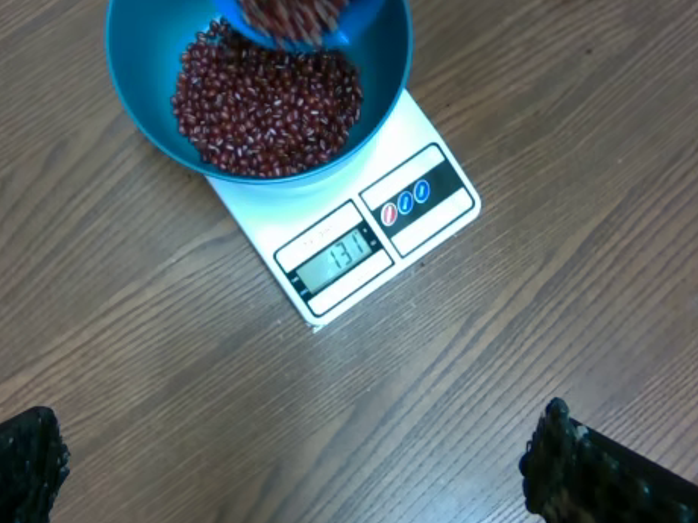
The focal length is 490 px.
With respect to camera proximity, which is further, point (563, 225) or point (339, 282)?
point (563, 225)

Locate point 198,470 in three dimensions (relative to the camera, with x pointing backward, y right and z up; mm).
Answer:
(-338, -106, -147)

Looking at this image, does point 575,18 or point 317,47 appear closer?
point 317,47

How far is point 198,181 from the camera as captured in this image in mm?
356

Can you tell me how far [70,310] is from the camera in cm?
33.6

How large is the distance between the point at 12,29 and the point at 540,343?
462 mm

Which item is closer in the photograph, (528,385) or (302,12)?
(302,12)

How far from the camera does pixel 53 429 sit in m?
0.089

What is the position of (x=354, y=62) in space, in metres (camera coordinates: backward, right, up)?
(-0.332, 0.003, 0.133)

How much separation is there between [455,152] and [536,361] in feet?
0.548

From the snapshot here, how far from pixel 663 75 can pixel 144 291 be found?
0.436m

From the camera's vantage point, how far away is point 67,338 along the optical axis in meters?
0.334

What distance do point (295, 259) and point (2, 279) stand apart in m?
0.212

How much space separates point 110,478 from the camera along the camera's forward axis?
1.081ft

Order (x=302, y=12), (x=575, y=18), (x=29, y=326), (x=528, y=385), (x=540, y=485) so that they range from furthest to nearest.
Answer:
(x=575, y=18), (x=528, y=385), (x=29, y=326), (x=302, y=12), (x=540, y=485)

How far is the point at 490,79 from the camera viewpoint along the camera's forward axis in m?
0.392

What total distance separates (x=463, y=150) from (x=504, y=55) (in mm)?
85

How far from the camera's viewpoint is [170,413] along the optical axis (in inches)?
13.33

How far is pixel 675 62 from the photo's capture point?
16.24 inches

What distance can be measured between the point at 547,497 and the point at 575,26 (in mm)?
410

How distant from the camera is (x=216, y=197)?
357mm

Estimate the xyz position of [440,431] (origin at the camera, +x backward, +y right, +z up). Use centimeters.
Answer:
(-36.2, 6.5, -12.3)

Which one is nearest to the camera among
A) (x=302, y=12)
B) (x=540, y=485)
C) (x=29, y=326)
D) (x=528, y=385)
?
(x=540, y=485)
